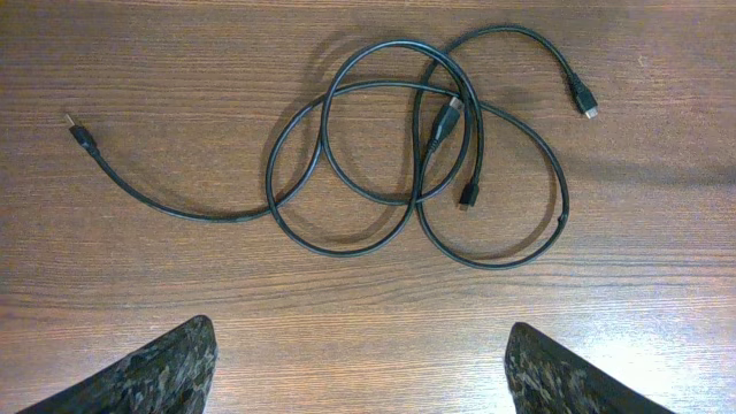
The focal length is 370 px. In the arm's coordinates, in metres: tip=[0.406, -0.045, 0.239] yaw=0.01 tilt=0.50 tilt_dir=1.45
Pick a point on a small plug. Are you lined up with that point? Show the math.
Small plug: at (583, 97)
Going straight down, the gripper lands at: (347, 254)
Gap right in the image ~ 0.223 m
Gap up in the image ~ 0.151 m
Image right, in the arm's axes = (cos(yaw), sin(yaw)) = (cos(0.01), sin(0.01)) = (1.000, 0.010)
Image up, in the arm's axes = (-sin(yaw), cos(yaw)) = (-0.010, 1.000)
Move = gap right * image right + gap up * image up = 0.223 * (1.000, 0.010) + 0.151 * (-0.010, 1.000) = (0.221, 0.153) m
Goal = tip + move = (0.406, -0.045) + (0.221, 0.153) = (0.627, 0.108) m
Distance to move = sqrt(0.221**2 + 0.153**2) = 0.269 m
Lined up (within 0.02 m)? 0.269 >= 0.02, so no
